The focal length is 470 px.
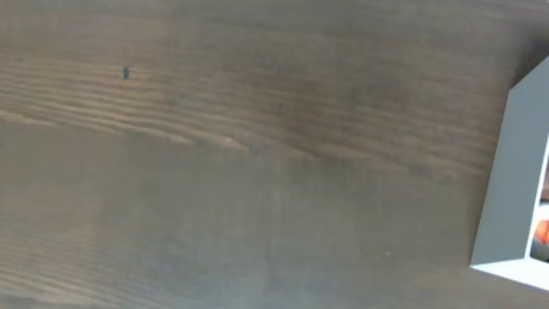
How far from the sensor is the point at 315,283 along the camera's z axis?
0.45m

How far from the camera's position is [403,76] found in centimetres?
51.6

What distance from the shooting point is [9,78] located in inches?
20.49

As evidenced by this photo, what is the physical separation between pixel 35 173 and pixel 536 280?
0.50 m

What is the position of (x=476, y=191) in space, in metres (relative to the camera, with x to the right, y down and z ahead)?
(0.193, 0.037, 0.480)

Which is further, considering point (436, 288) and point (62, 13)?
point (62, 13)

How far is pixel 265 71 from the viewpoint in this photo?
1.703 feet

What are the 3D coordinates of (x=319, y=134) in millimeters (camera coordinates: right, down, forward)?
(45, -20, 498)

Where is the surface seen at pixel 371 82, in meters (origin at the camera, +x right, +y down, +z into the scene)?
(0.099, -0.074, 0.514)

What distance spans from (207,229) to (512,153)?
28.9 cm

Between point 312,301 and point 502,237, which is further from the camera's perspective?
point 312,301

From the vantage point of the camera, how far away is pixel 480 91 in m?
0.51

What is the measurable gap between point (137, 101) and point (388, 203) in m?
0.29

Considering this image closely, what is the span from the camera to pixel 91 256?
1.508ft

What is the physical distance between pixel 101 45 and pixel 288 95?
22.5cm

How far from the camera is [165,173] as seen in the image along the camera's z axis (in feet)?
1.59

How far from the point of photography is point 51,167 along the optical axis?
1.600ft

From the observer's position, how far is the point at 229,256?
0.46m

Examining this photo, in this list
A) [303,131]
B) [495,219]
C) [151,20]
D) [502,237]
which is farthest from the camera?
[151,20]

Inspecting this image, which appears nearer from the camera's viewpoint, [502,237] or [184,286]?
[502,237]

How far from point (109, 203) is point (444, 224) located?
0.34 meters

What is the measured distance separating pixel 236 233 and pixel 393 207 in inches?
6.14

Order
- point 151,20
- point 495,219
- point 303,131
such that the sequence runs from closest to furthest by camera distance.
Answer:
point 495,219, point 303,131, point 151,20
